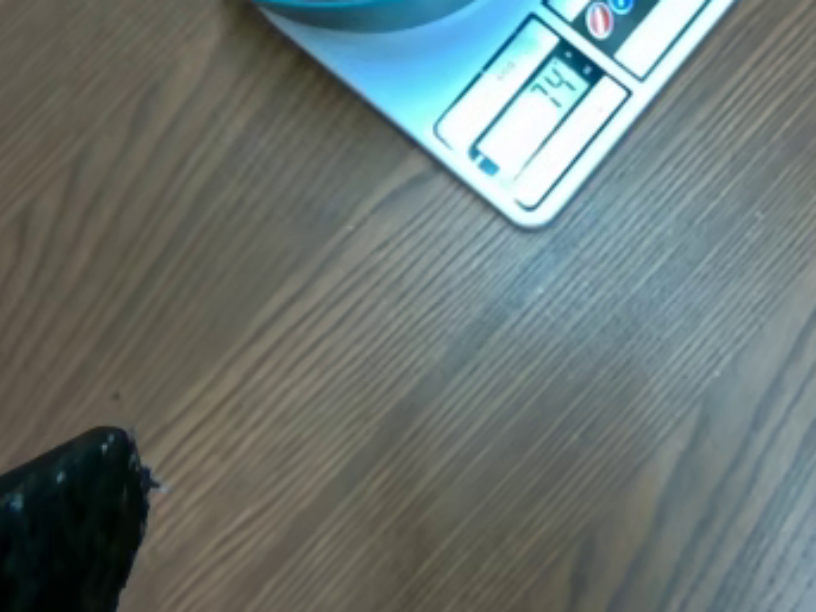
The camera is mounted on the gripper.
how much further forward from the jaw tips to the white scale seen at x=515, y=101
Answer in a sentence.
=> Depth-wise, along the approach, the white scale seen at x=515, y=101 lies in front of the fingers by 24.1 cm.
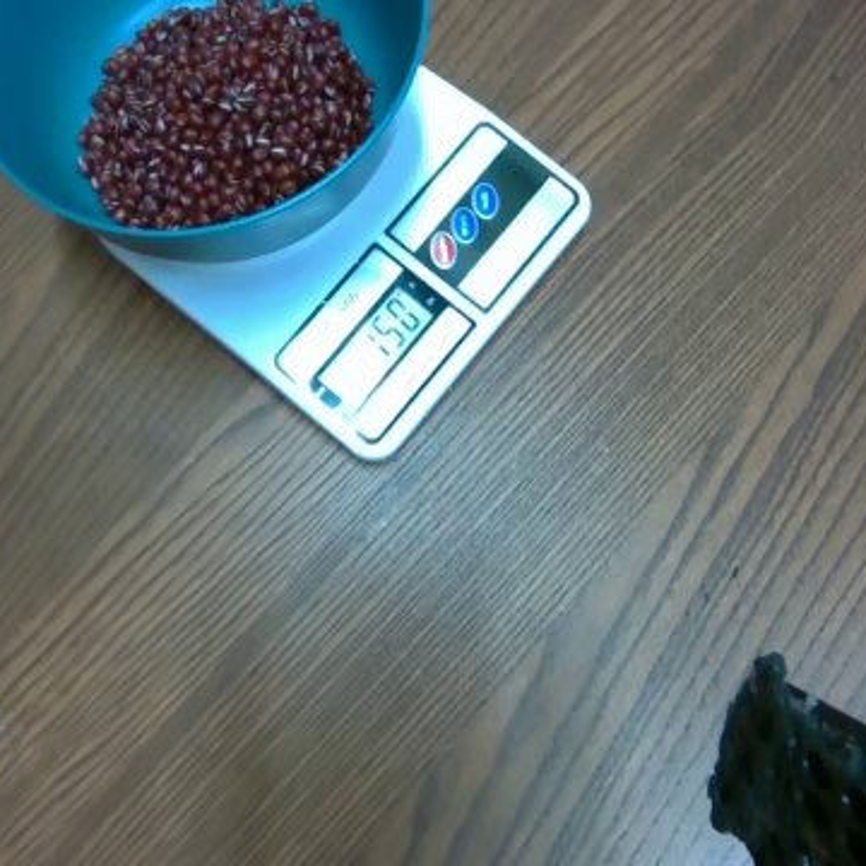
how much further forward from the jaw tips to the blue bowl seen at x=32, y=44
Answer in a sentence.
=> Depth-wise, along the approach, the blue bowl seen at x=32, y=44 lies in front of the fingers by 26.4 cm.
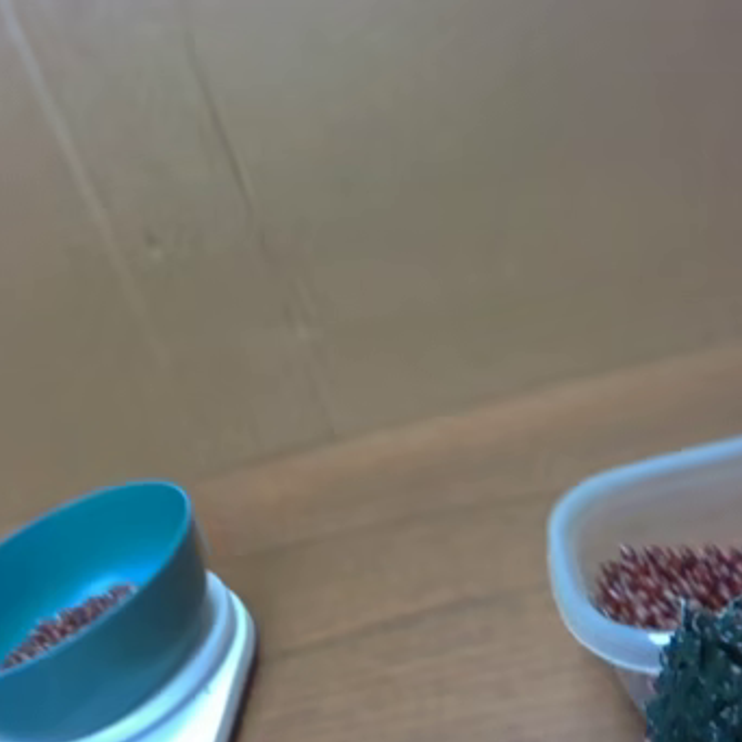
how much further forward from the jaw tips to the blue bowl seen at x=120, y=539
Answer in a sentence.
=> Depth-wise, along the approach, the blue bowl seen at x=120, y=539 lies in front of the fingers by 30.7 cm.
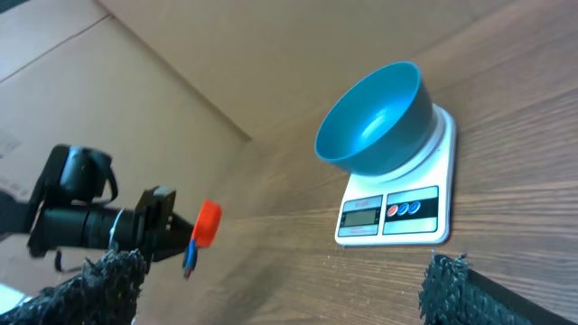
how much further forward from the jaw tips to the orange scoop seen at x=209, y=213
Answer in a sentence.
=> Depth-wise, along the approach, the orange scoop seen at x=209, y=213 lies in front of the fingers by 26.3 cm.
